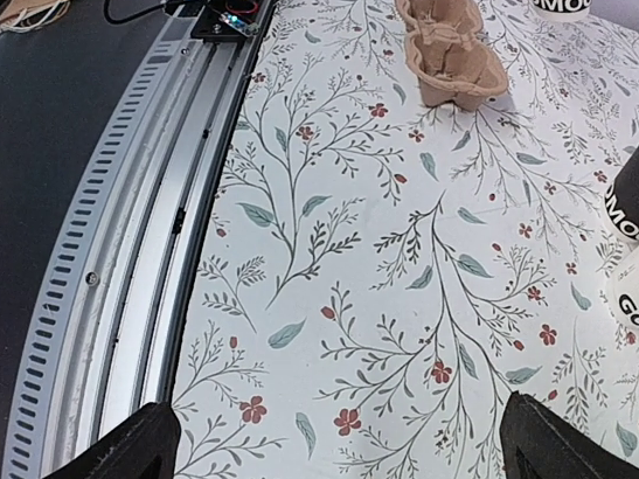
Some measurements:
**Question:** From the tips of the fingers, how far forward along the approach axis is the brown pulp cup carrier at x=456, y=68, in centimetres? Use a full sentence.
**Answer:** For the fingertips to be even with the brown pulp cup carrier at x=456, y=68, the arm must advance 37.1 centimetres.

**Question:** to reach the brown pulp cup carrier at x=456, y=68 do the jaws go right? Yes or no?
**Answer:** yes

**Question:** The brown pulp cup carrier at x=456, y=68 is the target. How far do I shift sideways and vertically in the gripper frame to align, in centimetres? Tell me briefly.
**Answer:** You'd move 13.6 centimetres right and 7.0 centimetres up.

